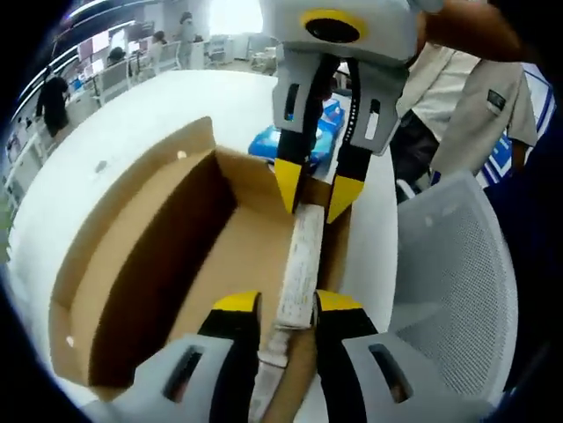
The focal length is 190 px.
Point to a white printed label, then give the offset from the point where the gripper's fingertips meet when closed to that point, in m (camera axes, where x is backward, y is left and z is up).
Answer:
(299, 256), offset (-0.028, -0.012, 0.012)

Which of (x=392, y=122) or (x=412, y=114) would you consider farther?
(x=412, y=114)

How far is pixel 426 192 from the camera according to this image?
261 mm

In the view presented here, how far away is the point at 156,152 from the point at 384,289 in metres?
0.390

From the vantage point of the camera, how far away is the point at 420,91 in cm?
44.7

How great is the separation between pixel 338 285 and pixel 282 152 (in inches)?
4.16

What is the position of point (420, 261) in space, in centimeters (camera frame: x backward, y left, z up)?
(-22.1, -20.1, -7.8)

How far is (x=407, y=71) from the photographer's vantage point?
6.8 cm

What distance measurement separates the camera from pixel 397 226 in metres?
0.272

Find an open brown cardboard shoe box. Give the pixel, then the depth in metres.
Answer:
(141,264), 0.113 metres

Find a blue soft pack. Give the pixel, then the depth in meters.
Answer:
(264, 141), 0.275 meters

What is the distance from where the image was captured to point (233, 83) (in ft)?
1.748

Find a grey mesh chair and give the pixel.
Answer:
(449, 291)

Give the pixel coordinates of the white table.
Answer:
(114,132)

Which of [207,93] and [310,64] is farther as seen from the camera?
[207,93]

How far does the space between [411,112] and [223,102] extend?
67.4 centimetres

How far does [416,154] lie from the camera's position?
0.602 metres

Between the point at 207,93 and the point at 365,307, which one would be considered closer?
the point at 365,307

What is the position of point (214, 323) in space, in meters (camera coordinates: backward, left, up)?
(-0.065, 0.032, -0.050)

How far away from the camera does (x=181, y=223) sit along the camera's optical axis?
0.161 m

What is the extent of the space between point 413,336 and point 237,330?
0.244m

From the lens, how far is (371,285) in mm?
209
